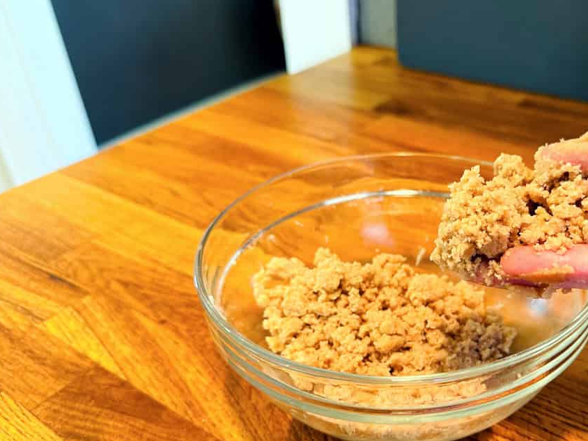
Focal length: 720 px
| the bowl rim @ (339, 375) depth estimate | 293 millimeters |
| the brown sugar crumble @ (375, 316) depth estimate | 376 millimeters |
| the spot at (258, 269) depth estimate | 437 millimeters |
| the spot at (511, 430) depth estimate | 356 millimeters |
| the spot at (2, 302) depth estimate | 437 millimeters |
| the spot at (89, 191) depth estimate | 554 millimeters |
